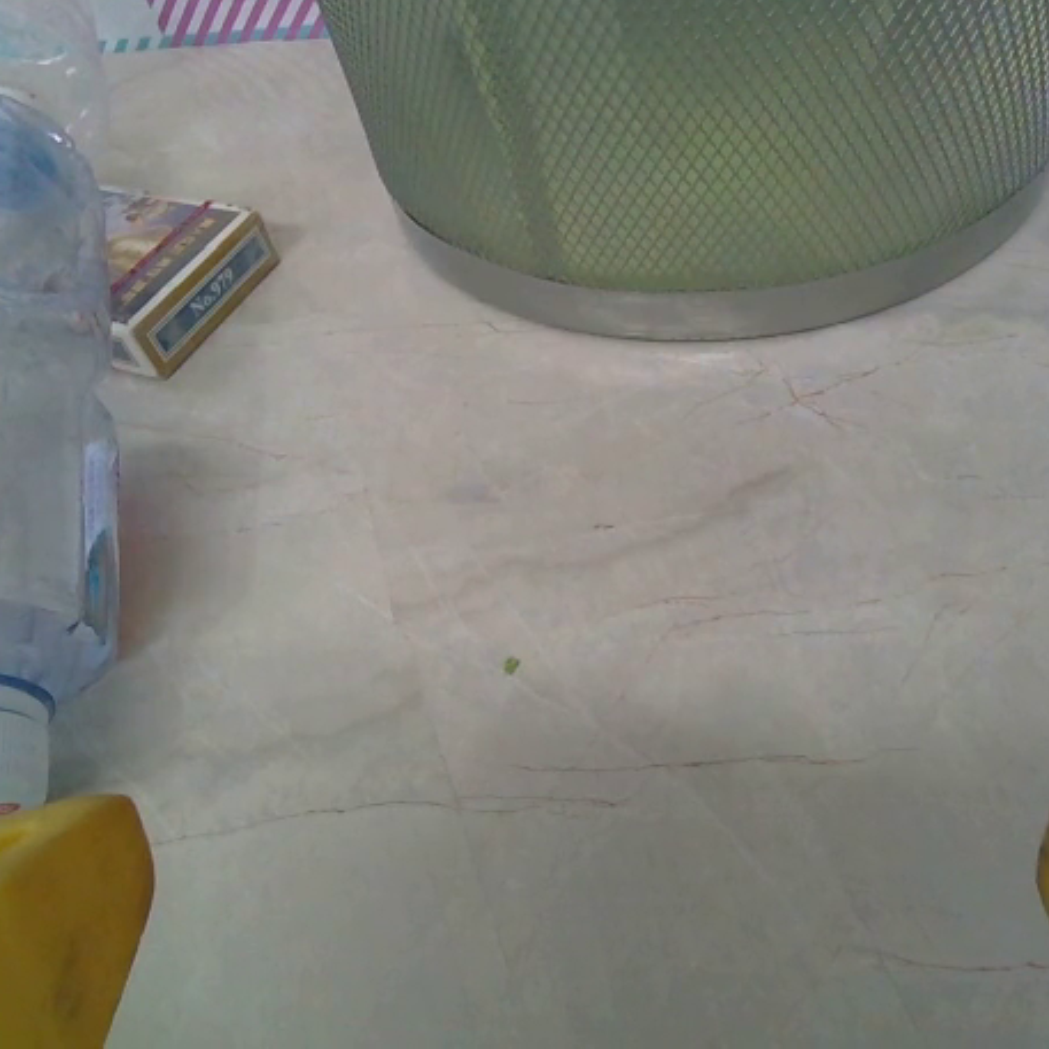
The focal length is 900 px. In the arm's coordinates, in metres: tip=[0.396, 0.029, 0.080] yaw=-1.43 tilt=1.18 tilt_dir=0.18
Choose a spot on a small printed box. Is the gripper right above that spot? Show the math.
Small printed box: pixel (189, 281)
Spot straight below the gripper: (637, 997)
Gap right in the image: about -0.118 m
Gap up in the image: about 0.183 m
Image right, in the arm's axes = (cos(yaw), sin(yaw)) = (cos(-1.43), sin(-1.43)) = (0.140, -0.990)
Image up, in the arm's axes = (-sin(yaw), cos(yaw)) = (0.990, 0.140)
Move = gap right * image right + gap up * image up = -0.118 * (0.140, -0.990) + 0.183 * (0.990, 0.140) = (0.165, 0.142) m
Target = tip + move = (0.396, 0.029) + (0.165, 0.142) = (0.561, 0.171) m
Distance to move = sqrt(0.165^2 + 0.142^2) = 0.218 m
Lined up (within 0.02 m)? 0.218 >= 0.02, so no
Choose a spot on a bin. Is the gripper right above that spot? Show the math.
Bin: pixel (728, 109)
Spot straight below the gripper: (637, 997)
Gap right in the image: about 0.031 m
Gap up in the image: about 0.147 m
Image right, in the arm's axes = (cos(yaw), sin(yaw)) = (cos(-1.43), sin(-1.43)) = (0.140, -0.990)
Image up, in the arm's axes = (-sin(yaw), cos(yaw)) = (0.990, 0.140)
Move = gap right * image right + gap up * image up = 0.031 * (0.140, -0.990) + 0.147 * (0.990, 0.140) = (0.150, -0.010) m
Target = tip + move = (0.396, 0.029) + (0.150, -0.010) = (0.546, 0.019) m
Distance to move = sqrt(0.150^2 + (-0.010)^2) = 0.150 m
Lined up (within 0.02 m)? 0.150 >= 0.02, so no
